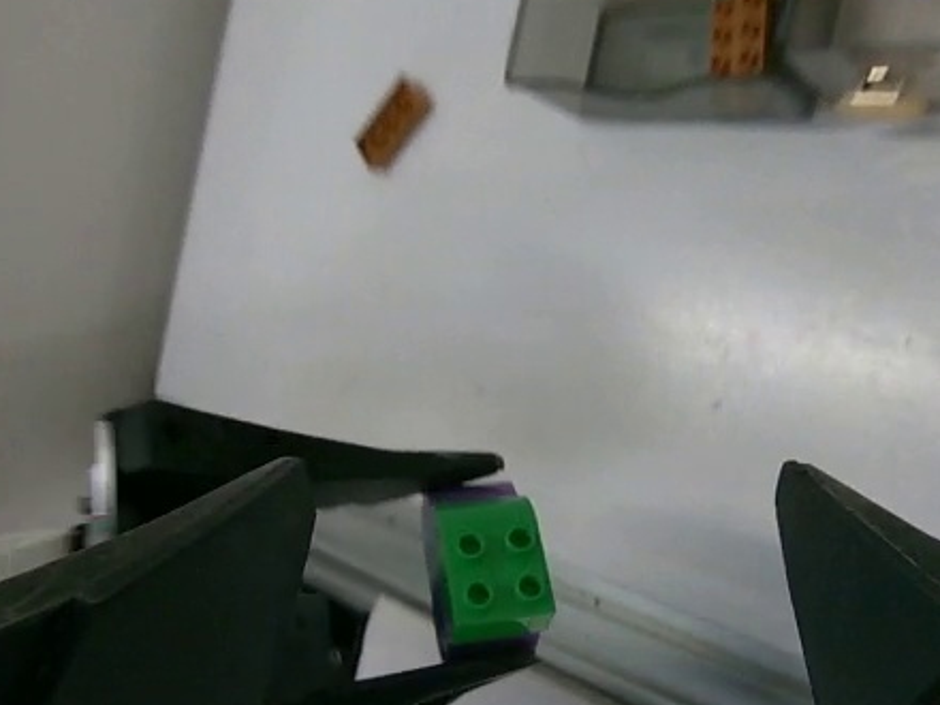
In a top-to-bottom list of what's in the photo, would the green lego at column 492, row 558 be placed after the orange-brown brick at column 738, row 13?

Yes.

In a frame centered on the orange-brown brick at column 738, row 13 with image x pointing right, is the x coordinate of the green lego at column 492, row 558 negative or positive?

Negative.

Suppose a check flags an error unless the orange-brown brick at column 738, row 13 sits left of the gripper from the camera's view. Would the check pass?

No.

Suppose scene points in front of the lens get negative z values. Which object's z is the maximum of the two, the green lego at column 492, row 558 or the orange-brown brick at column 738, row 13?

The green lego.

